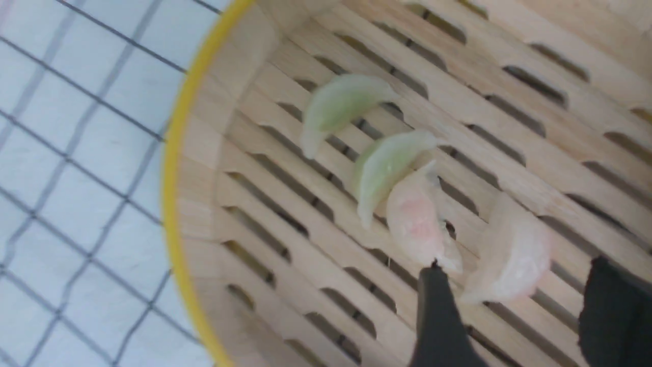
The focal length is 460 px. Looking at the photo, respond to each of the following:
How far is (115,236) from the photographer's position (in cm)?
25.2

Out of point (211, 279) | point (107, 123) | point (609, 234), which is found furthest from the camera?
point (107, 123)

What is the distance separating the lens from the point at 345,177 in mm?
196

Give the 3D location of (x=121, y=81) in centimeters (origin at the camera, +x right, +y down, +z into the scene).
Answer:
(-12.2, -6.3, 26.4)

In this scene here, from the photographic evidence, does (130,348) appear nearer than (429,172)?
No

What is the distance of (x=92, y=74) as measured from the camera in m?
0.269

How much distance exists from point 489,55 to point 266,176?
108 mm

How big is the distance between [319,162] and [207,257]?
63mm

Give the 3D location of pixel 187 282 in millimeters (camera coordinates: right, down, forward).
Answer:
(-58, 35, 183)

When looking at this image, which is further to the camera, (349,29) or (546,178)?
(349,29)

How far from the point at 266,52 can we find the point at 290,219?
0.077 metres

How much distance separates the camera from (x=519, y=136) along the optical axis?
7.33 inches

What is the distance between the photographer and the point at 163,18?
0.868 ft

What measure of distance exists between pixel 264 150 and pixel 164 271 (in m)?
0.090

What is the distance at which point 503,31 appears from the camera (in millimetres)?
192

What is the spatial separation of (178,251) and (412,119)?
111 millimetres

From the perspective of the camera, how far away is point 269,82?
0.692 ft

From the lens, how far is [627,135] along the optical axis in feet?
0.582

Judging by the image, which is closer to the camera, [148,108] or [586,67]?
[586,67]

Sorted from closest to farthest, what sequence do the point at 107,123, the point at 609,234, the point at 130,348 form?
1. the point at 609,234
2. the point at 130,348
3. the point at 107,123

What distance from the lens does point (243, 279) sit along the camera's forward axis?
20.5 centimetres

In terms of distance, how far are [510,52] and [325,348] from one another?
0.145 m

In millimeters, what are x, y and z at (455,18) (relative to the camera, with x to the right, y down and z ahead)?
(51, -74, 197)
